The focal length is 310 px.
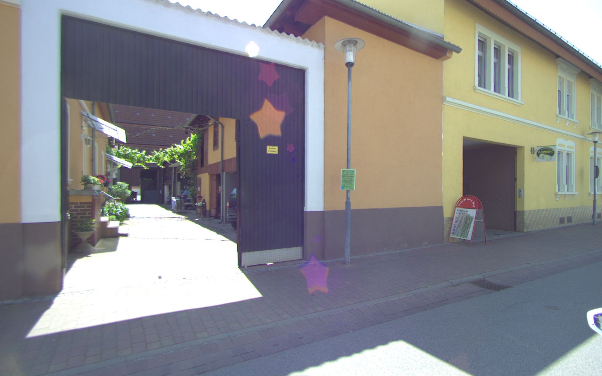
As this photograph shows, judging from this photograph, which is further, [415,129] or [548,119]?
[548,119]

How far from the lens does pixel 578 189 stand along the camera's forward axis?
1583cm

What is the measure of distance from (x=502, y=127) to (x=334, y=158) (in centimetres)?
819

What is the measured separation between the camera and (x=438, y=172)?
30.0 feet

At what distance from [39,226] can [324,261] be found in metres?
4.97

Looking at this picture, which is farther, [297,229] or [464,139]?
[464,139]

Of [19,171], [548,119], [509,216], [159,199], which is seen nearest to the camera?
[19,171]

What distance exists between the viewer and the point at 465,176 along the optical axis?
46.2ft

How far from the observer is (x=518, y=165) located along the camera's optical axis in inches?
486

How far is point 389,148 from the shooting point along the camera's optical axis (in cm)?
802

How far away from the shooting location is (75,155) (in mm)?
8706

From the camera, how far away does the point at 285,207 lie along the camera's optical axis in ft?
21.2

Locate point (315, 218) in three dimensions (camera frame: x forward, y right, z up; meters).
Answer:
(6.73, 0.27, -0.60)

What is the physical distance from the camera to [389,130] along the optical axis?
26.4 ft

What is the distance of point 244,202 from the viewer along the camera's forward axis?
20.1ft

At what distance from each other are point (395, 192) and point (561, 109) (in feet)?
41.2

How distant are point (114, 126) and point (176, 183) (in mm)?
25418

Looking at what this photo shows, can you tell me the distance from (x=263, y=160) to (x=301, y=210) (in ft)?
4.40

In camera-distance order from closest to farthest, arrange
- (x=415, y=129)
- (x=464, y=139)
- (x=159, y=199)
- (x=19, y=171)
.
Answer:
(x=19, y=171)
(x=415, y=129)
(x=464, y=139)
(x=159, y=199)

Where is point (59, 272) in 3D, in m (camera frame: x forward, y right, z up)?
(4.55, -3.59, -1.16)

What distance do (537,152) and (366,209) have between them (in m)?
9.27

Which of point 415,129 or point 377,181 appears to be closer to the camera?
point 377,181

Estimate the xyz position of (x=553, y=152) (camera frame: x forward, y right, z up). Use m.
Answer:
(14.44, 11.71, 1.69)
